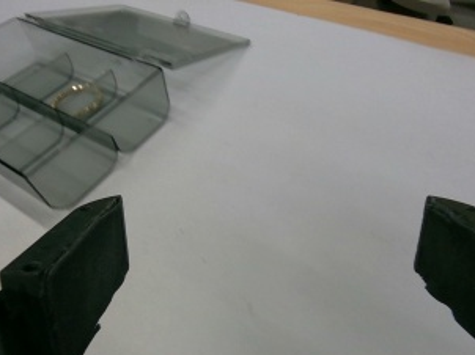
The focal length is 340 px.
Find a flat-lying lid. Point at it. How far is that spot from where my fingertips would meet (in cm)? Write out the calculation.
Where the fingertips would meet: pixel (267, 208), depth ~ 11.2 cm
Flat-lying lid: pixel (153, 38), depth ~ 35.9 cm
Ahead = object depth - fingertip depth = 35.9 - 11.2 = 24.7 cm
Right of the fingertips ~ -10.0 cm
Down from the fingertips ~ -16.5 cm
Straight-line distance = sqrt(ahead**2 + right**2 + down**2) = sqrt(24.7**2 + (-10.0)**2 + (-16.5)**2) = 31.3 cm
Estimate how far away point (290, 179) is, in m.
0.238
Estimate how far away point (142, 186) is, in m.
0.240
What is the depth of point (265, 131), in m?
0.270
